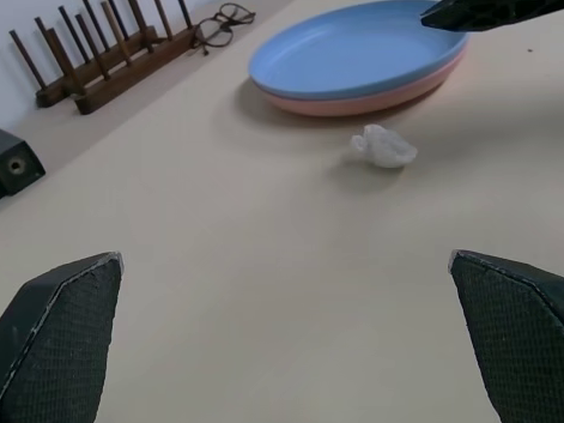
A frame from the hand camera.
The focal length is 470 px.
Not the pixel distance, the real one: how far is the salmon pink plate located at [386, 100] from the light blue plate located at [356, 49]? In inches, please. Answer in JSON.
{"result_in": 5.0}

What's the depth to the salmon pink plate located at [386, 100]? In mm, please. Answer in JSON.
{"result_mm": 370}

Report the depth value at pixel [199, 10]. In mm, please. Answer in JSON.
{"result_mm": 776}

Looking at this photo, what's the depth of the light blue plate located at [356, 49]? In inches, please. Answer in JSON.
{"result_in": 18.6}

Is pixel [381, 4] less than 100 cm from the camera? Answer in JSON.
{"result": true}

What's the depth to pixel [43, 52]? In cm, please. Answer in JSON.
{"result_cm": 58.6}

